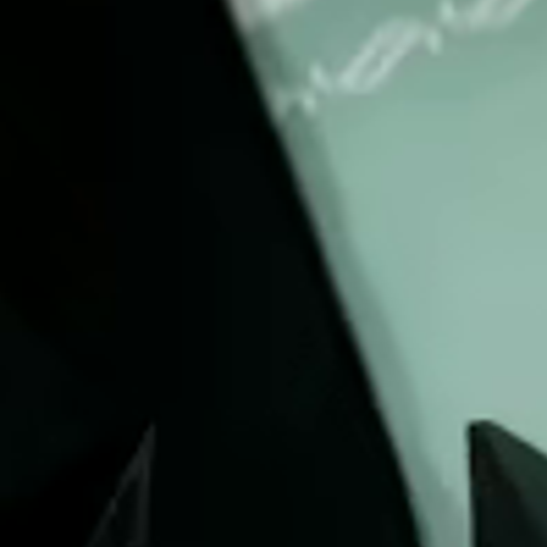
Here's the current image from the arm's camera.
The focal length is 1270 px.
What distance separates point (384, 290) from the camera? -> Estimated at 29.1 cm.
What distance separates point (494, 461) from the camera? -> Estimated at 17.8 cm.
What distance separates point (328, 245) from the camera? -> Estimated at 29.4 cm.
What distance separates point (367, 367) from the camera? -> Estimated at 30.0 cm.
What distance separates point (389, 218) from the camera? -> Estimated at 28.4 cm.
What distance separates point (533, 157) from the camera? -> Estimated at 25.7 cm.
